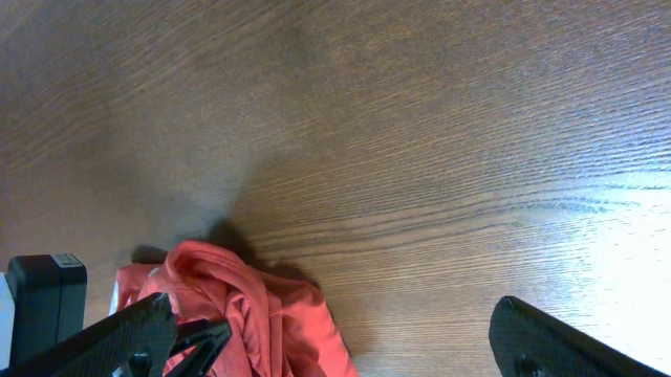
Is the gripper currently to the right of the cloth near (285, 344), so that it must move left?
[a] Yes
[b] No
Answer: a
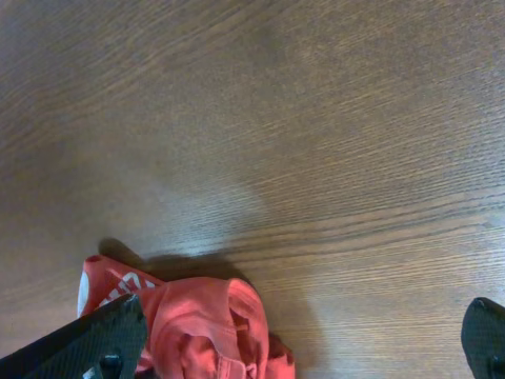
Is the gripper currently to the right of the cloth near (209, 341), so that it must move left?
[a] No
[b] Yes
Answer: b
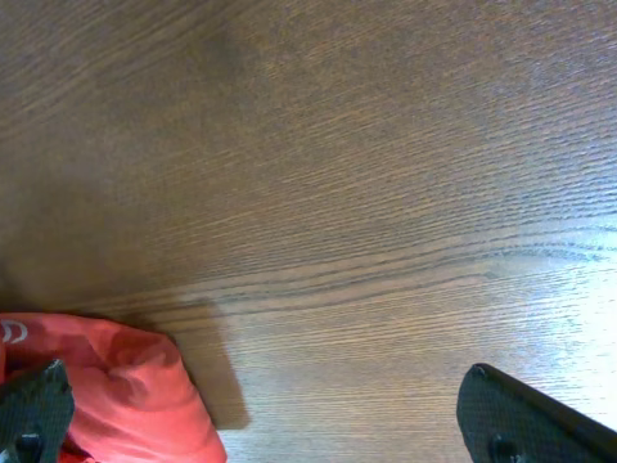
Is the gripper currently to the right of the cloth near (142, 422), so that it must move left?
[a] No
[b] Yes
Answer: b
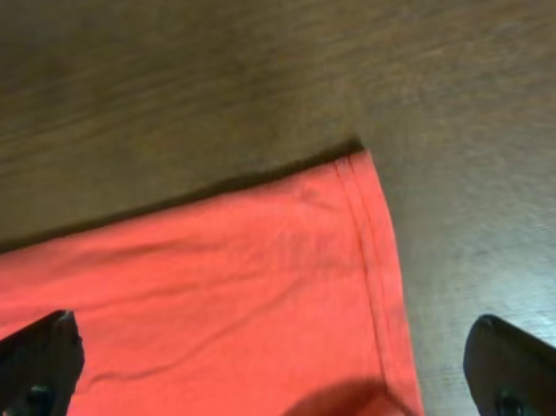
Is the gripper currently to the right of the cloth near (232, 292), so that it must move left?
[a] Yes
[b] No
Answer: a
